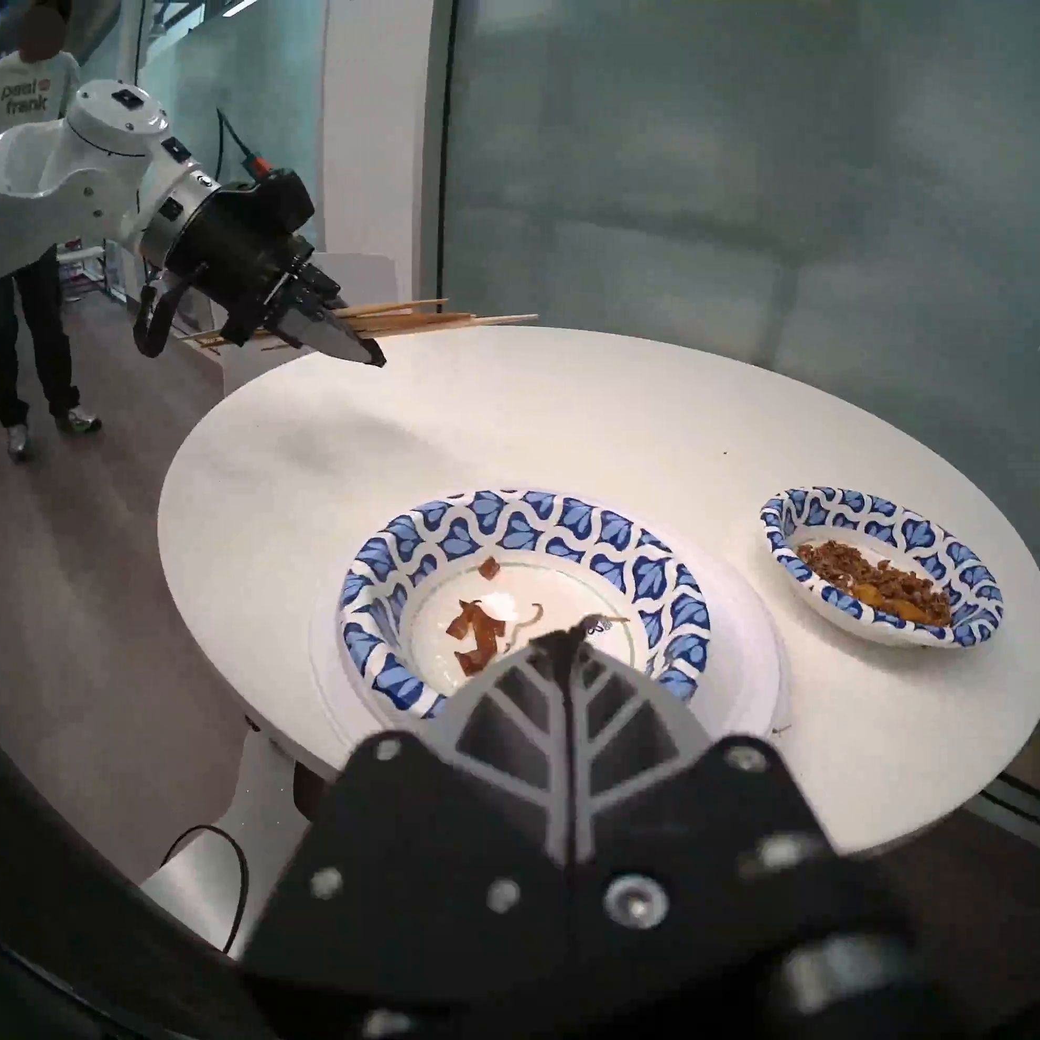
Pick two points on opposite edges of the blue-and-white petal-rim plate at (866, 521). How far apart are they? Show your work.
Real size ~ 17.2 cm
Edge pixels: (761, 521), (1001, 621)
Size in the image = sqrt((1001 - 761)**2 + (621 - 521)**2) = 260 px
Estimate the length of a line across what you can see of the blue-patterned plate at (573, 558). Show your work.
Real size ~ 17.9 cm
Edge pixels: (338, 610), (699, 588)
Size in the image = sqrt((699 - 338)**2 + (610 - 588)**2) = 362 px
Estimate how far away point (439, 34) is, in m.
1.03
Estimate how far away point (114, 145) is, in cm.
24.6
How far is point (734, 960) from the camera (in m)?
0.04
